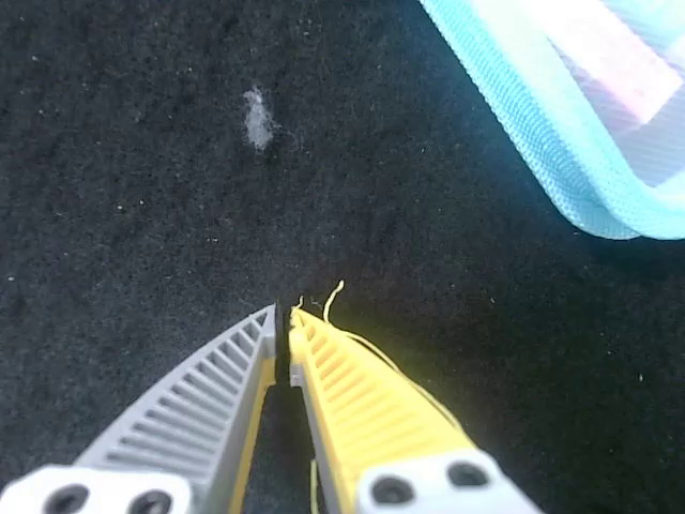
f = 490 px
1. 22 centimetres — is the point at x=524, y=275 closer than that to the camera?
yes
2. What's the camera depth reading for the point at x=680, y=139?
It's 14 centimetres away.
3. For the log: distance between the point at x=524, y=275 and the point at x=107, y=77?
It's about 13 centimetres.
4. please estimate depth for the point at x=344, y=16
That's 14 centimetres.
5. How far off is the point at x=406, y=179 from whoever took this picture?
Approximately 14 centimetres.
6. how far away is the point at x=107, y=77 from the camera in this shot
Estimated at 14 centimetres.
